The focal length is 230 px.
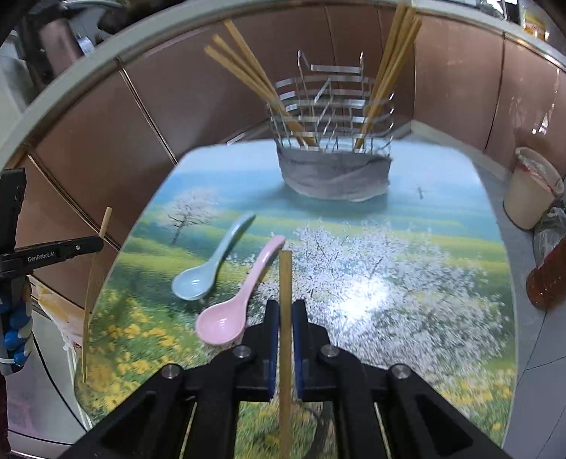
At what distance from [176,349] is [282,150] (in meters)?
0.270

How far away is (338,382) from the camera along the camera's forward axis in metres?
0.059

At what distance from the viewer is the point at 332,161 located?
0.808 feet

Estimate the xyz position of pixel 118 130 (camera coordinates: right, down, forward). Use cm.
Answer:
(-34.7, -21.6, 36.8)

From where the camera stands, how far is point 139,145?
42.0cm

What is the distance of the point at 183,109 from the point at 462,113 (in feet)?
3.859

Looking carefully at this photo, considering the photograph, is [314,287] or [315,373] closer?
[315,373]

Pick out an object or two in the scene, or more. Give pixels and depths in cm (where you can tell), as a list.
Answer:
- amber bottle [557,277]
- pink spoon [236,307]: 22.9 cm
- blue spoon [210,265]: 27.0 cm
- cream bin [531,190]
- wire utensil holder [334,141]
- table [402,292]: 20.7 cm

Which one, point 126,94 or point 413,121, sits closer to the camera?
point 126,94

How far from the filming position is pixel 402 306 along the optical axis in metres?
0.199

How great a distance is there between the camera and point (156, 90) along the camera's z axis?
0.373m

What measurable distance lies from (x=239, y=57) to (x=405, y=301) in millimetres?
325

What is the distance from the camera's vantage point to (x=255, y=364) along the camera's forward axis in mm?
70

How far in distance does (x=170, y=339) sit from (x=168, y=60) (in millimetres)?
513

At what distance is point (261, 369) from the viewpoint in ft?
0.220

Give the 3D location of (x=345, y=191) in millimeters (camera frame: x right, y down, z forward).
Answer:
(74, -46, 268)

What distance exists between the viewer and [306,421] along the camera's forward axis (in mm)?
153

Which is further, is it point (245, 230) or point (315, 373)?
point (245, 230)
